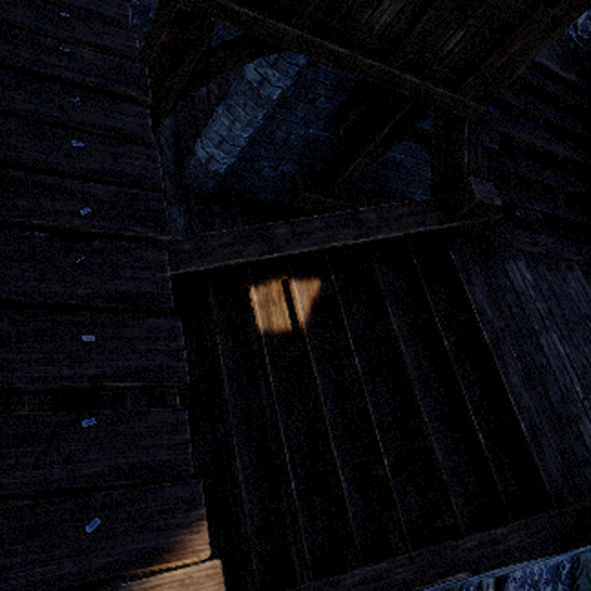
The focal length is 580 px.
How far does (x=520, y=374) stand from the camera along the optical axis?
5307 millimetres

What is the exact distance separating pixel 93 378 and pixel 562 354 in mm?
5297

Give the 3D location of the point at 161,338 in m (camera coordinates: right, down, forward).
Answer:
(-0.48, 0.14, 2.23)

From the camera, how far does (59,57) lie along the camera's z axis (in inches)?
104

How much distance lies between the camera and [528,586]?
5.05 feet

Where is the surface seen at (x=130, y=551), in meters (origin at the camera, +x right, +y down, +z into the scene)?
(-0.47, 0.74, 1.85)

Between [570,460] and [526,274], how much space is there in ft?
7.05

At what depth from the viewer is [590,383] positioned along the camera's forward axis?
19.7 ft

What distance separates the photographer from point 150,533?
190cm

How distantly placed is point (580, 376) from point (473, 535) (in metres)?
2.45

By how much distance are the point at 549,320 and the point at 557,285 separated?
704 mm

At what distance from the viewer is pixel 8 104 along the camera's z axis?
238 cm

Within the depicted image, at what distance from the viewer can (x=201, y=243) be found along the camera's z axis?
18.0 feet

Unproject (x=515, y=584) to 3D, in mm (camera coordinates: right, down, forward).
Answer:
(587, 750, 1583)

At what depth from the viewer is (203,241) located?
550 cm

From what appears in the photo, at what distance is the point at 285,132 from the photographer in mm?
7860

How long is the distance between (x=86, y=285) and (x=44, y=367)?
34cm
